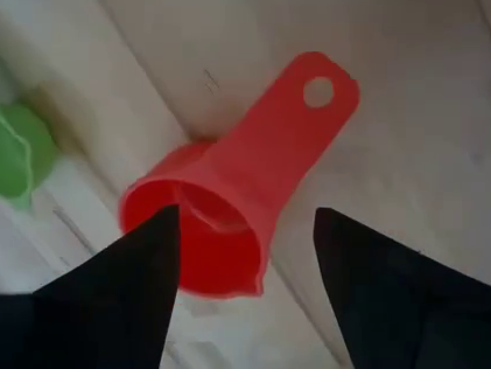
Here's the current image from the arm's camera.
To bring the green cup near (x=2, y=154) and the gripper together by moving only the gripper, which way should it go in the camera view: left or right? Left.
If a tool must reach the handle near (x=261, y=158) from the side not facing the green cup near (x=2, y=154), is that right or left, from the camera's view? Right.
